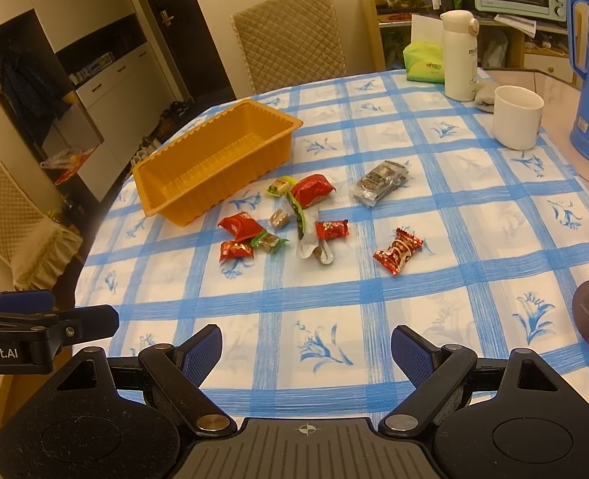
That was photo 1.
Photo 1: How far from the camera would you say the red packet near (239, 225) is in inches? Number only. 16
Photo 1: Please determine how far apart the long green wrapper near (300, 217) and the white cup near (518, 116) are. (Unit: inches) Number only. 14
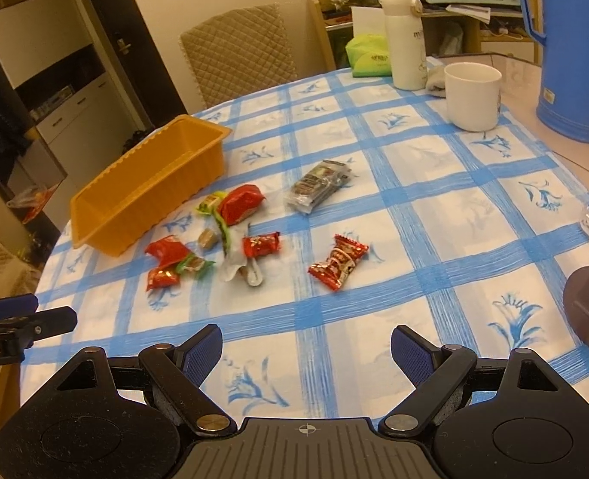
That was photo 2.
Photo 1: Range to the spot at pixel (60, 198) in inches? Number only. 77
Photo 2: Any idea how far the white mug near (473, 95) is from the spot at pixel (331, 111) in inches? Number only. 10
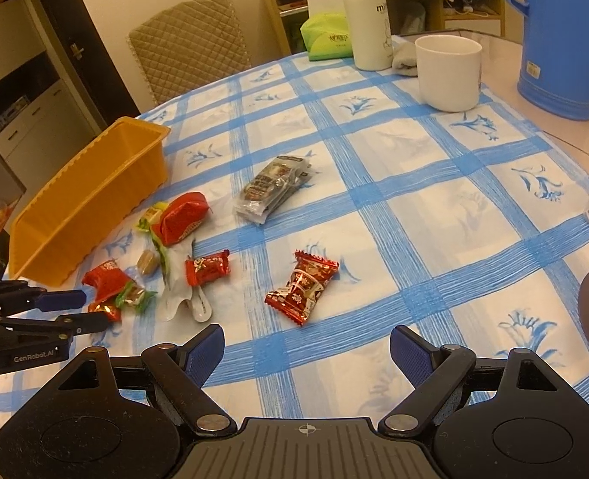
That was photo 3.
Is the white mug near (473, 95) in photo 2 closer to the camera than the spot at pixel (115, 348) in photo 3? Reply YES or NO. NO.
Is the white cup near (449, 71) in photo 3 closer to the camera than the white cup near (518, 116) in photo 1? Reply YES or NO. YES.
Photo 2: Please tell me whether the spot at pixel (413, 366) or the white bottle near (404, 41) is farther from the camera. white bottle near (404, 41)
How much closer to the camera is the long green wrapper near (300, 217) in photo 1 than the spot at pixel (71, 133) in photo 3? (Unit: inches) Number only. 76
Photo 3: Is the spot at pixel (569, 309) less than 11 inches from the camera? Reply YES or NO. YES.
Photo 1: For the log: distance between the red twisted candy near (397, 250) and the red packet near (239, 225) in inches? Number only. 8
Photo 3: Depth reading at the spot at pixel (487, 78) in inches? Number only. 15
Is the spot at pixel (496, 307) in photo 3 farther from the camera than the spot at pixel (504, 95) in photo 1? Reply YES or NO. NO.
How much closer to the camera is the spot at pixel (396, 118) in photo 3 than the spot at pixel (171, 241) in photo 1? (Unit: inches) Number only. 5
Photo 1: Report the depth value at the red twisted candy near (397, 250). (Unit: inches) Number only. 13
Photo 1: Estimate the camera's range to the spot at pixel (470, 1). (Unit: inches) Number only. 34
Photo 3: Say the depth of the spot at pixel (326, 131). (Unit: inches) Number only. 15
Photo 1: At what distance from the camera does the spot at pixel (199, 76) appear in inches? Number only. 119
